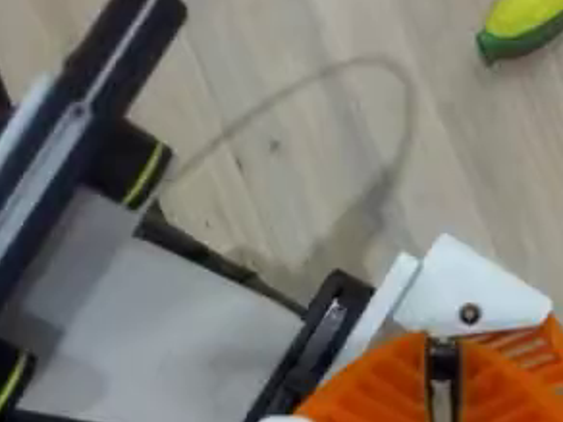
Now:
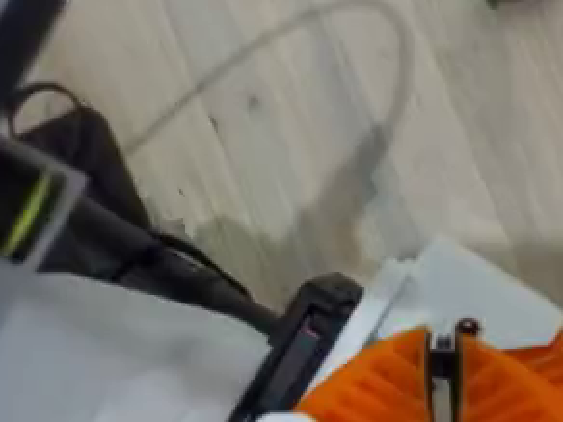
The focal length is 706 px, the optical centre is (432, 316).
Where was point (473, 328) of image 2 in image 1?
[474, 317]
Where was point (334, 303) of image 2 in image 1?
[358, 288]
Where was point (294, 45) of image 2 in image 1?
[312, 96]
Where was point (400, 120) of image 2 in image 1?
[405, 161]
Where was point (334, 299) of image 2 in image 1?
[358, 285]
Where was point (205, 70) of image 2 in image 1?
[233, 117]
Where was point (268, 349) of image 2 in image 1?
[302, 325]
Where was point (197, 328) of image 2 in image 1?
[242, 302]
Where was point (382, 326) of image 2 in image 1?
[396, 308]
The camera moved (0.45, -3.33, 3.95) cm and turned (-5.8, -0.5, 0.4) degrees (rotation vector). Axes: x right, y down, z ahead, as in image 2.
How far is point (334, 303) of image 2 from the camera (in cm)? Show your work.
In image 1: (358, 288)
Lens distortion: small
Corrected for the turn = (358, 288) rotated by (5.8, 0.5, -0.4) degrees = (363, 216)
Disparity in y = 216 - 303 = -87 px
Pixels from centre = 216 - 316 = -100 px
Depth = (focal length * move down - pixels from centre * move ahead) / disparity = (706 * (-3.33) - (-100) * 3.95) / (-87) = (-2350.98 - (-395)) / (-87) = -1955.98 / (-87) = 22.5 cm
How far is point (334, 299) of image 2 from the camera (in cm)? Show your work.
In image 1: (358, 285)
Lens distortion: small
Corrected for the turn = (358, 285) rotated by (5.8, 0.5, -0.4) degrees = (363, 213)
Disparity in y = 213 - 299 = -86 px
Pixels from centre = 213 - 316 = -103 px
Depth = (focal length * move down - pixels from centre * move ahead) / disparity = (706 * (-3.33) - (-103) * 3.95) / (-86) = (-2350.98 - (-406.85)) / (-86) = -1944.13 / (-86) = 22.6 cm
